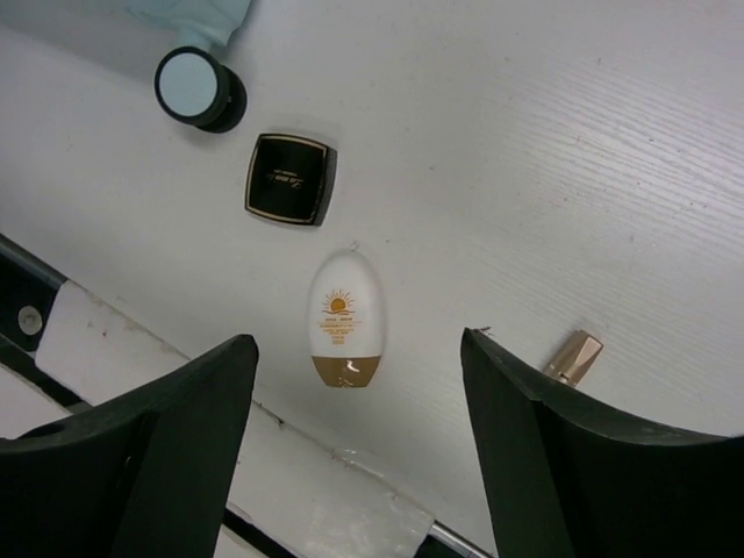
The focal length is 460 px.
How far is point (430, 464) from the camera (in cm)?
35.4
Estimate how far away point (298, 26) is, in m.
0.361
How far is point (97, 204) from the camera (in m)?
0.429
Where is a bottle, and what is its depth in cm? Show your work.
Pixel: (347, 320)
Edges: (346, 250), (346, 386)
Span in the image = 386 - 250 = 136 px
Actual span: about 10.5 cm
Depth = focal length * actual span / span in the image = 460 * 10.5 / 136 = 35.5 cm
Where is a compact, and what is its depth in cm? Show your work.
Pixel: (291, 178)
Edges: (282, 221), (296, 137)
Span in the image = sqrt((296 - 282)^2 + (221 - 137)^2) = 85 px
Actual span: about 6.4 cm
Depth = focal length * actual span / span in the image = 460 * 6.4 / 85 = 34.6 cm
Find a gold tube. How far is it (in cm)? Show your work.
Pixel: (573, 356)
Edges: (559, 348), (587, 369)
Span in the image = sqrt((587 - 559)^2 + (369 - 348)^2) = 35 px
Actual span: about 2.2 cm
Depth = focal length * actual span / span in the image = 460 * 2.2 / 35 = 28.9 cm
